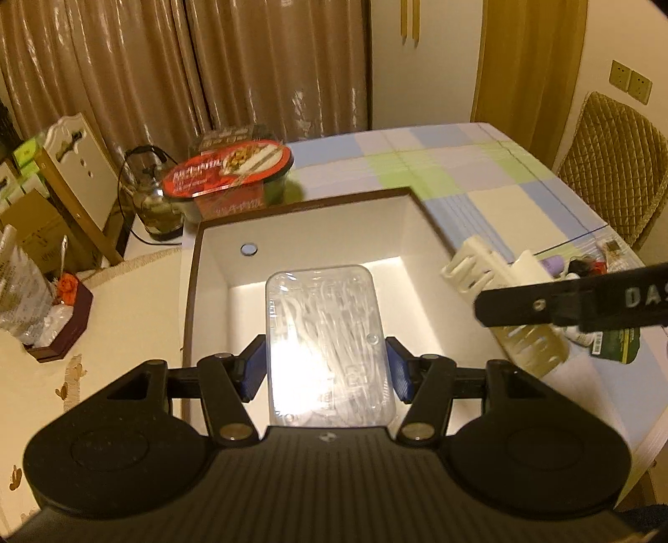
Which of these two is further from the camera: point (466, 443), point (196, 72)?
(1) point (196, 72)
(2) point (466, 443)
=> 1
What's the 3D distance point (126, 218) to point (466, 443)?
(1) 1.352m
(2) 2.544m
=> 1
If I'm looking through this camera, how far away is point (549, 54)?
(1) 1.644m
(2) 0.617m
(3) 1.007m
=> 2
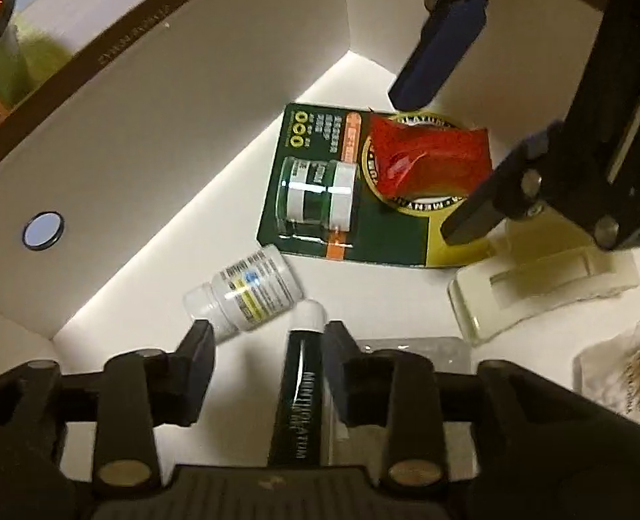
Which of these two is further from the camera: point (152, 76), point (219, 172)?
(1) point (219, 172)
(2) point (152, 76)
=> 1
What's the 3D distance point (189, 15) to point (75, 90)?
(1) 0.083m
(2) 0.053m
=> 2
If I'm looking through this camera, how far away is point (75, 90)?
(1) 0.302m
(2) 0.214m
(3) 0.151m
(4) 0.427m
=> 3
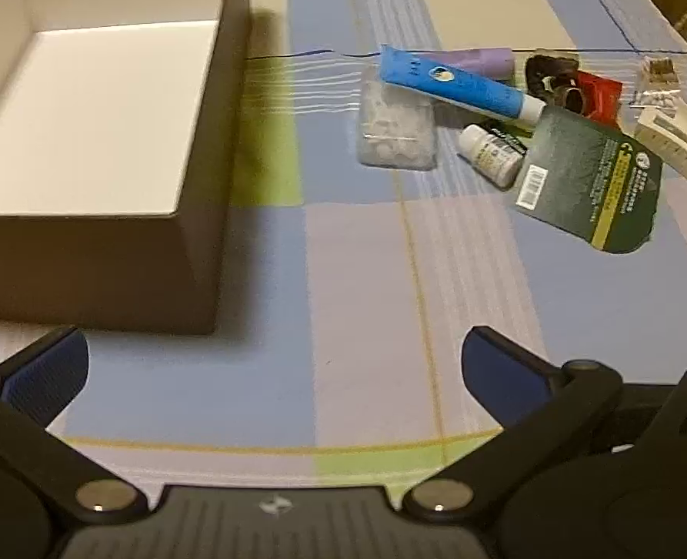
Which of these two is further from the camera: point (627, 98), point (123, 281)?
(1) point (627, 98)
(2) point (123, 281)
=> 1
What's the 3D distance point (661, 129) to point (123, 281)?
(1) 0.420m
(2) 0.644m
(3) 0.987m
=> 1
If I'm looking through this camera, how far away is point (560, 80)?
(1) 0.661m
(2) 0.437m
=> 2
